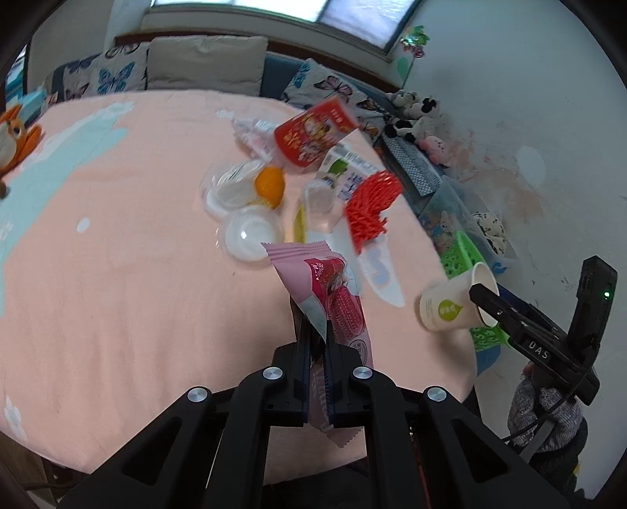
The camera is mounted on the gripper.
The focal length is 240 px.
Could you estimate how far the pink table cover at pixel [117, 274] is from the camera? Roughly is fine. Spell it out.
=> One hundred sixty-five millimetres.
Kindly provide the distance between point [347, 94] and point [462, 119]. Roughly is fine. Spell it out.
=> Six hundred sixty-four millimetres.
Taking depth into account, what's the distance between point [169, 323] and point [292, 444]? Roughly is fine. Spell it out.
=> One hundred thirty-seven millimetres.
